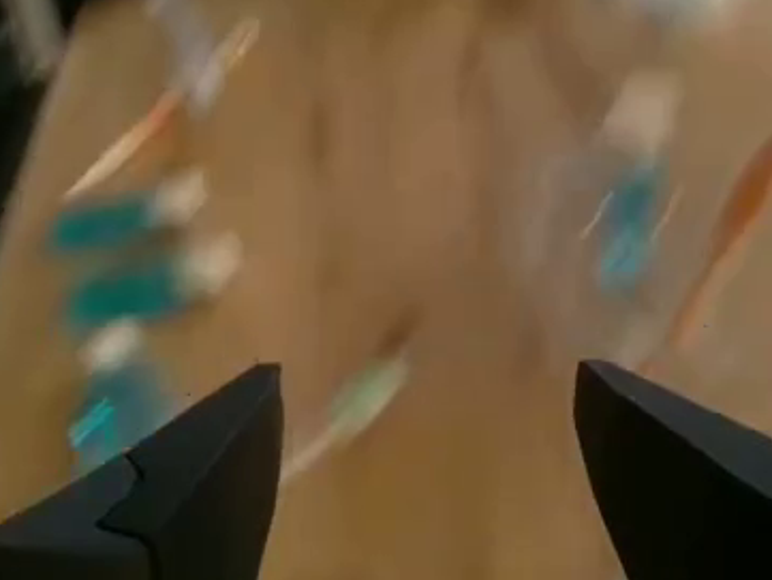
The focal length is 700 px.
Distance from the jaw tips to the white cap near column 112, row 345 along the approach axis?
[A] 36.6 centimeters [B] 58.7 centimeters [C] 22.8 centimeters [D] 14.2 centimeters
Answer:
C
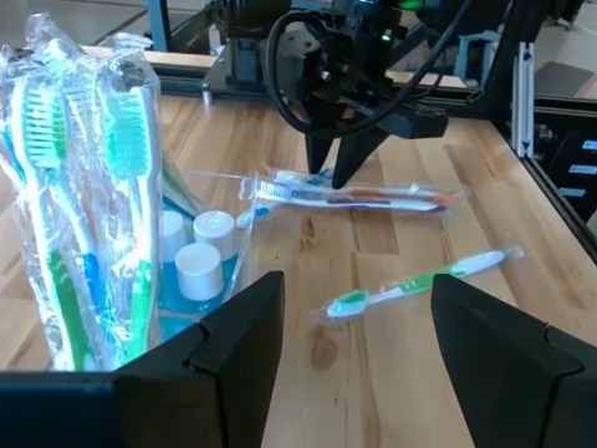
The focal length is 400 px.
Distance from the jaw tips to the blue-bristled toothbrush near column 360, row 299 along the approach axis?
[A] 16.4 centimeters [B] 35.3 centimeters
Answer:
A
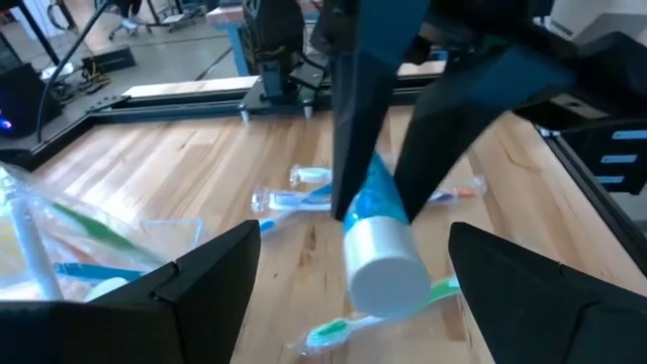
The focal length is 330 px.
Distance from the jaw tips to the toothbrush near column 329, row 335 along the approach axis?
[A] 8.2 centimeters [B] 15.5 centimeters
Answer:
A
